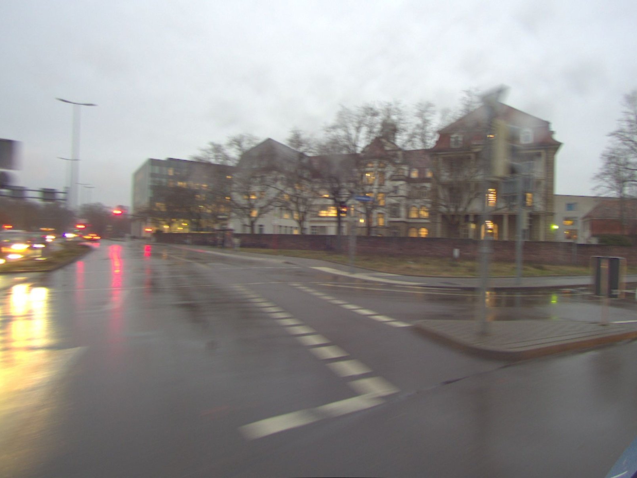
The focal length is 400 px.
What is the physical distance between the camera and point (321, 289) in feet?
38.4

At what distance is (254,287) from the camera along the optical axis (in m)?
11.9

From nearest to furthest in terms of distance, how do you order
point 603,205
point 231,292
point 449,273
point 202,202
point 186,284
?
point 231,292 < point 186,284 < point 449,273 < point 202,202 < point 603,205

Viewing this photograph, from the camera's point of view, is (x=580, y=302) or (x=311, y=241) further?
(x=311, y=241)

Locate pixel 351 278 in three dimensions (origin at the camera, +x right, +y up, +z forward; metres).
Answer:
(1.34, -1.53, 15.81)

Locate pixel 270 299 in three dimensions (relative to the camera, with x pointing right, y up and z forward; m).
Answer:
(-1.15, -1.42, 9.72)

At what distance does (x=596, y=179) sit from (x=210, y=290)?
8086 centimetres

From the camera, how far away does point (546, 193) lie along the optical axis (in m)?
50.1

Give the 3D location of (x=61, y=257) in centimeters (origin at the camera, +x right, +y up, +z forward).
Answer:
(-1443, -101, 2303)

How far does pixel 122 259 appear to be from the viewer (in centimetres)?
2382

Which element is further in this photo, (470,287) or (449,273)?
(449,273)

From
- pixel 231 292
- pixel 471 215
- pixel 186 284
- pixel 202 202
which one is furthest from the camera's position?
pixel 202 202

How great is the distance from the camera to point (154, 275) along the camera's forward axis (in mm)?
15239

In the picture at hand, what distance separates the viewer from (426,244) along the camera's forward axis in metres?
47.1

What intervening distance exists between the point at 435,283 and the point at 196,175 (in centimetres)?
6030

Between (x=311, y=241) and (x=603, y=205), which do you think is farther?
(x=603, y=205)

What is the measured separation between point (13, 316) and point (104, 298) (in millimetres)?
2167

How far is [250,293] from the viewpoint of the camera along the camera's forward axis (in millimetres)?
10595

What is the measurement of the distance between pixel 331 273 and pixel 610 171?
6755 centimetres

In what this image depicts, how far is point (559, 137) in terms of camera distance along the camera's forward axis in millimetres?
51960

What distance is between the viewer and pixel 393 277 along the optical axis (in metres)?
16.8

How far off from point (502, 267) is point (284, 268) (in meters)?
12.6

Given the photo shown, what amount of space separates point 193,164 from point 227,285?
68865 mm
